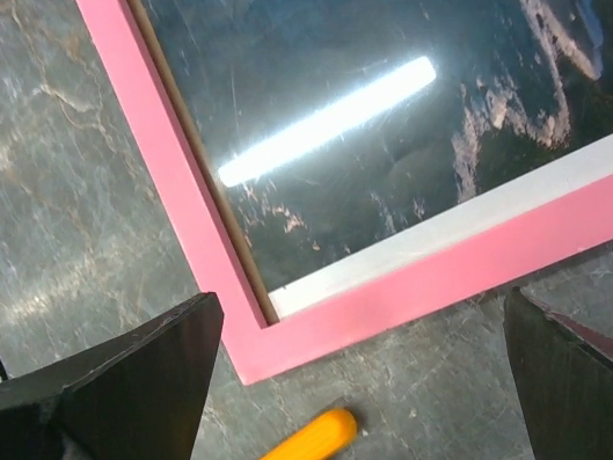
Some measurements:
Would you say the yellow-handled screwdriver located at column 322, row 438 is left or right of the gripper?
left
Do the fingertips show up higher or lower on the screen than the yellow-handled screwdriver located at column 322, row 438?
higher
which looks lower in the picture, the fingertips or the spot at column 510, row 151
the fingertips
